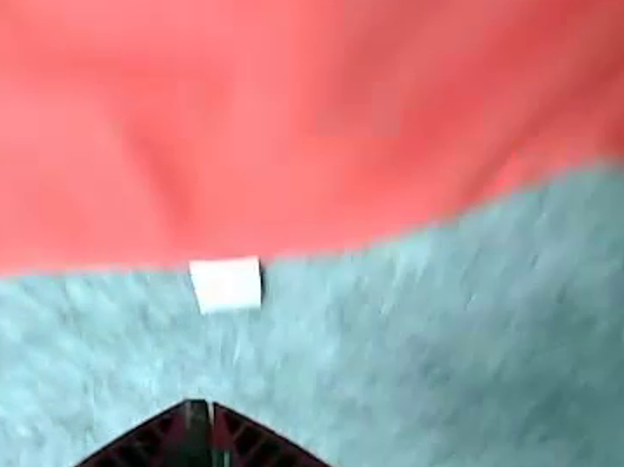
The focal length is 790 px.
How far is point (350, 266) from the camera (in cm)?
17.5
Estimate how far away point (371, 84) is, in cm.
15.0
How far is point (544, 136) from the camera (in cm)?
15.7
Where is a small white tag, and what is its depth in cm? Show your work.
Location: (228, 283)
Edges: (194, 287), (263, 283)
Size in the image = sqrt((263 - 194)^2 + (287 - 283)^2) = 69 px
Physical size ≈ 1.6 cm
Distance = focal length * physical size / size in the image = 790 * 1.6 / 69 = 18.3 cm
